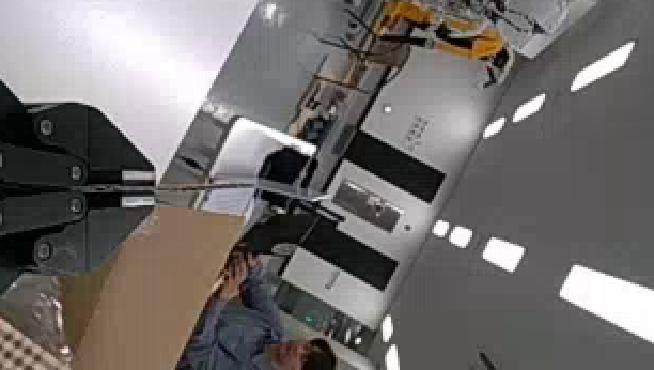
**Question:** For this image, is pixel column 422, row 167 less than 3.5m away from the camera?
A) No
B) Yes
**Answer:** A

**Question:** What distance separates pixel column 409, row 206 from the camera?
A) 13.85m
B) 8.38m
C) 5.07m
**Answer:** B

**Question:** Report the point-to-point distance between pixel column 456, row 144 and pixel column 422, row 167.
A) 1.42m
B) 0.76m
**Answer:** B

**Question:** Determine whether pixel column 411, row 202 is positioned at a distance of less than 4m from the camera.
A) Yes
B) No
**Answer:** B

